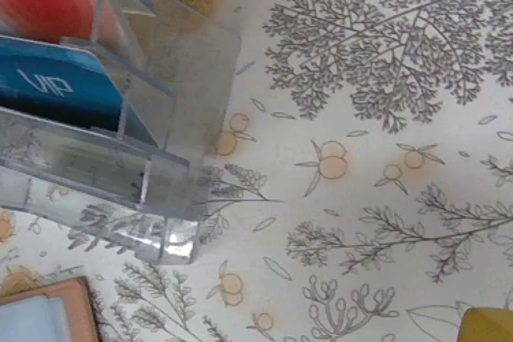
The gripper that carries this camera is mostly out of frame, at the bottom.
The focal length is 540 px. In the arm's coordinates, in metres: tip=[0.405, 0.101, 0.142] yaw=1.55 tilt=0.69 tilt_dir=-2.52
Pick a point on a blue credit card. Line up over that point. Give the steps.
Blue credit card: pixel (58, 82)
Where the gripper would land: (354, 254)
Error right in the picture ~ -0.077 m
Error up in the picture ~ 0.061 m
Picture right, in the arm's axes = (cos(yaw), sin(yaw)) = (cos(1.55), sin(1.55)) = (0.021, 1.000)
Picture up, in the arm's axes = (-sin(yaw), cos(yaw)) = (-1.000, 0.021)
Move = error right * picture right + error up * picture up = -0.077 * (0.021, 1.000) + 0.061 * (-1.000, 0.021) = (-0.063, -0.076) m
Target = tip + move = (0.405, 0.101) + (-0.063, -0.076) = (0.342, 0.025) m
Distance to move = sqrt((-0.063)**2 + (-0.076)**2) = 0.099 m
Lined up already (within 0.02 m)? 0.099 >= 0.02, so no
